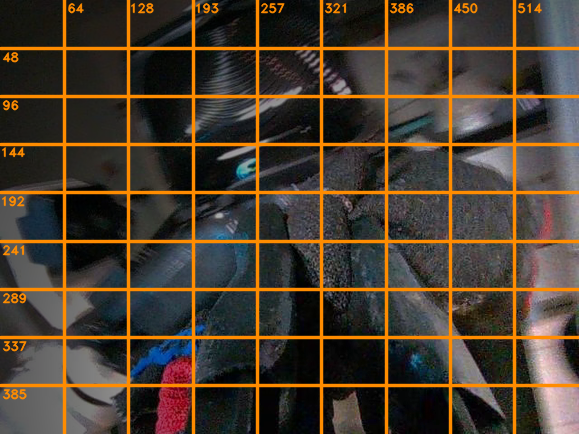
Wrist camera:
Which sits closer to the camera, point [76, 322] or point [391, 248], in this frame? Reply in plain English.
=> Point [76, 322] and point [391, 248] differ in depth, and the closer of them is point [391, 248].
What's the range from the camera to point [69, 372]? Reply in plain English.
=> Relative to the camera, point [69, 372] sits at a depth of 15.6 cm.
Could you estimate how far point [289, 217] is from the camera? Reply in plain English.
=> Relative to the camera, point [289, 217] sits at a depth of 8.8 cm.
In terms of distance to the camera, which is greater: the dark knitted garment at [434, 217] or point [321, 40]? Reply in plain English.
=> Out of the dark knitted garment at [434, 217] and point [321, 40], the one further from the camera is point [321, 40].
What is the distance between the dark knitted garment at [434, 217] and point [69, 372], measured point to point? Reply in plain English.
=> The estimated distance from point [69, 372] to the dark knitted garment at [434, 217] is 15.9 cm.
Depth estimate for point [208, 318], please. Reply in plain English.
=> The depth of point [208, 318] is 6.4 cm.
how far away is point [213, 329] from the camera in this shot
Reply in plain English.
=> The depth of point [213, 329] is 6.1 cm.
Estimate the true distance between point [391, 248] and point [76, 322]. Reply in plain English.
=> The real-world distance between point [391, 248] and point [76, 322] is approximately 13.4 cm.
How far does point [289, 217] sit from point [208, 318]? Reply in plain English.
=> The Euclidean distance from point [208, 318] to point [289, 217] measures 3.3 cm.
